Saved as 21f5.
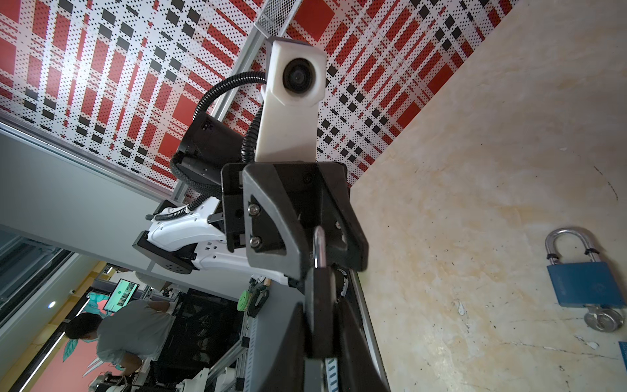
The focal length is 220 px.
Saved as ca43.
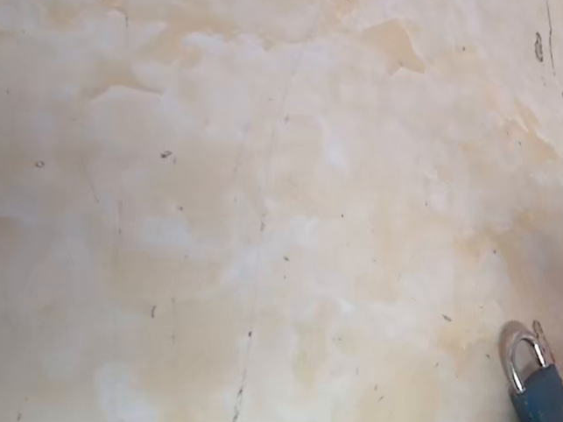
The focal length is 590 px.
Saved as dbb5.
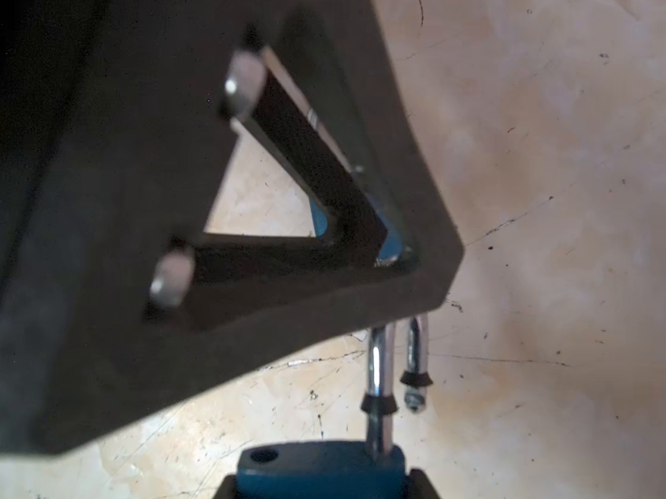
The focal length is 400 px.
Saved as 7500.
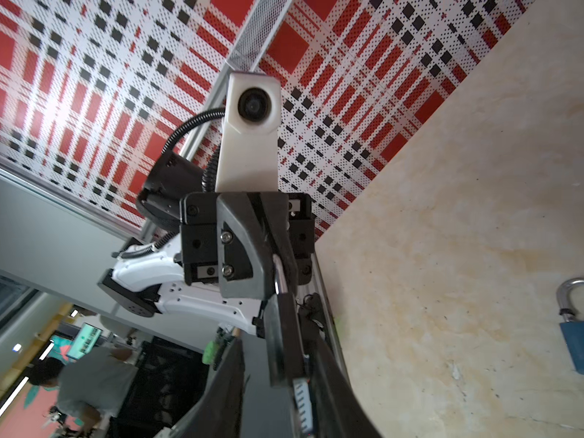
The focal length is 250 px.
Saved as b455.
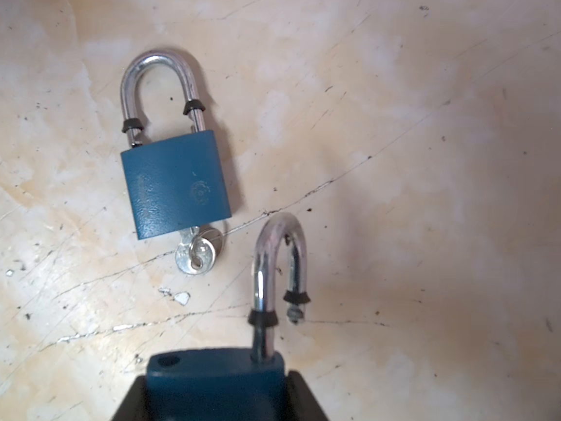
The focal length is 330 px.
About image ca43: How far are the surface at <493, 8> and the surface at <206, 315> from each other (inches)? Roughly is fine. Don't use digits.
eleven inches
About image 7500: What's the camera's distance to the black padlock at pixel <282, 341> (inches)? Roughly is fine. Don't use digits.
four inches
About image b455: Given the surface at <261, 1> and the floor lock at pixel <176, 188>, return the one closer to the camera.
the floor lock at pixel <176, 188>
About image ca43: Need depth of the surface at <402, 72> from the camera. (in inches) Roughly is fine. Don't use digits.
thirteen inches
